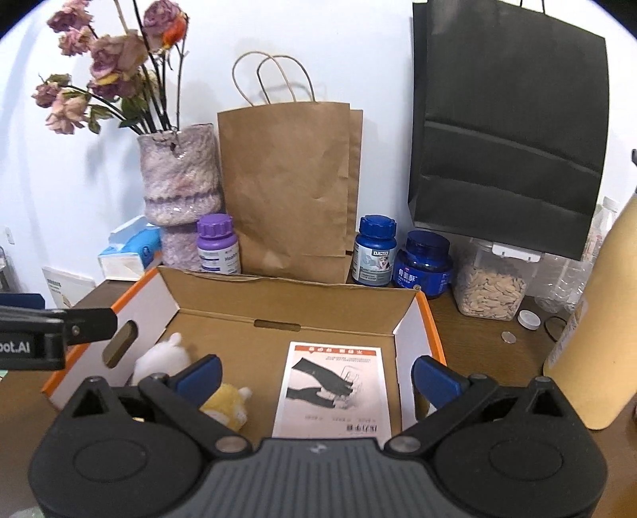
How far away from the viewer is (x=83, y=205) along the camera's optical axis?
584 millimetres

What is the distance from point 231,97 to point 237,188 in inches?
6.47

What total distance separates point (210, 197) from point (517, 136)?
43.5 centimetres

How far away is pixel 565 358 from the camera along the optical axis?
240 mm

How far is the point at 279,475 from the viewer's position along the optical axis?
1.83 inches

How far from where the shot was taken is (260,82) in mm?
374

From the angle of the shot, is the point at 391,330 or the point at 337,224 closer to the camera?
the point at 391,330

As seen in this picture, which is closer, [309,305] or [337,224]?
[309,305]

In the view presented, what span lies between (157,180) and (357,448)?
436 mm

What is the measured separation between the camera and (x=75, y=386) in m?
0.191

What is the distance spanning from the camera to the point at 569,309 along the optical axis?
1.325 ft

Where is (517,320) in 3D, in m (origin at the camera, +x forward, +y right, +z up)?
(0.384, 0.308, -0.051)

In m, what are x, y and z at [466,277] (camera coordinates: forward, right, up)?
(0.376, 0.205, 0.013)

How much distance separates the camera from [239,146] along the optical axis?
387 millimetres

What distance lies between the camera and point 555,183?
257mm

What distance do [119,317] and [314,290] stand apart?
0.223 m

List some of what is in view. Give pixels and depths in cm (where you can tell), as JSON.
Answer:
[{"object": "black paper bag", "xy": [506, 132], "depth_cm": 25.4}, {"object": "tall tan bottle", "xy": [593, 319]}, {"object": "seed jar", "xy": [492, 283], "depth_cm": 35.6}]

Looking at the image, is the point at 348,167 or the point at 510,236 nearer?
the point at 510,236
